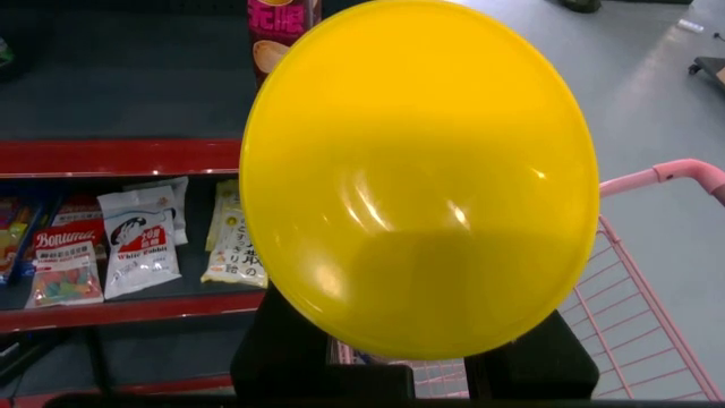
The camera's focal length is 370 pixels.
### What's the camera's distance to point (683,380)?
Around 121.7 centimeters

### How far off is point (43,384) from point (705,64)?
Around 348.9 centimeters

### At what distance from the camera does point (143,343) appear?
Around 104.9 centimeters

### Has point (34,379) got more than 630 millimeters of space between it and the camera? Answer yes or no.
Yes

